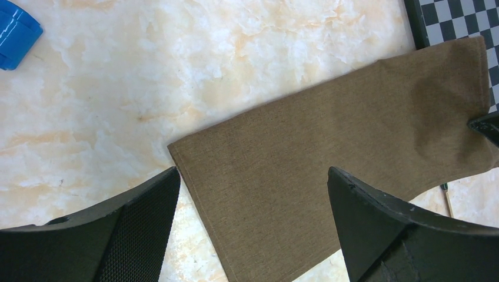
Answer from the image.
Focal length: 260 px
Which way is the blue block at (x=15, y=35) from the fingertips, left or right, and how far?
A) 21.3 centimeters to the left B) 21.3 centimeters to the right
A)
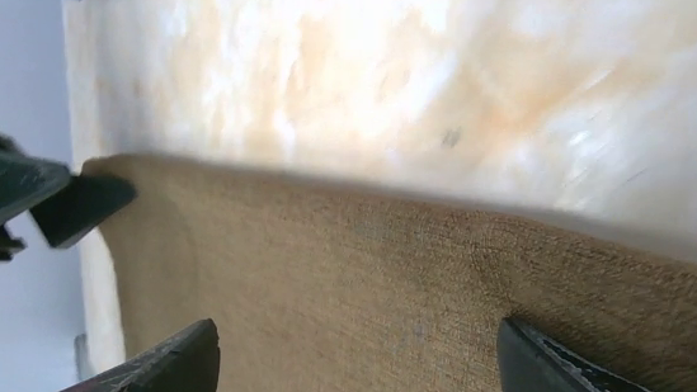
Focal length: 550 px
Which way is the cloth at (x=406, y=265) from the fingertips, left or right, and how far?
1.5 centimeters to the right.
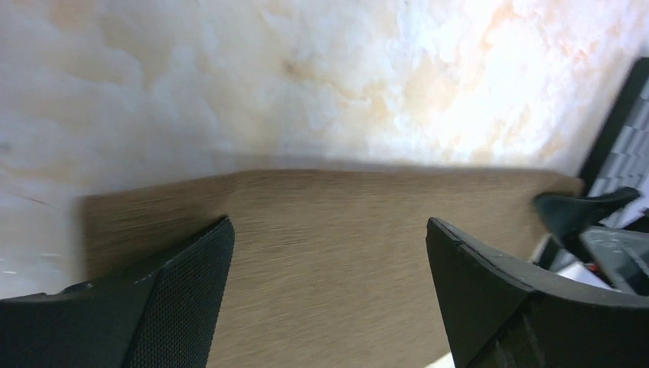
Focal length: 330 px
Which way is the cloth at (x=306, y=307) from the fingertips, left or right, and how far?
1.5 centimeters to the left.
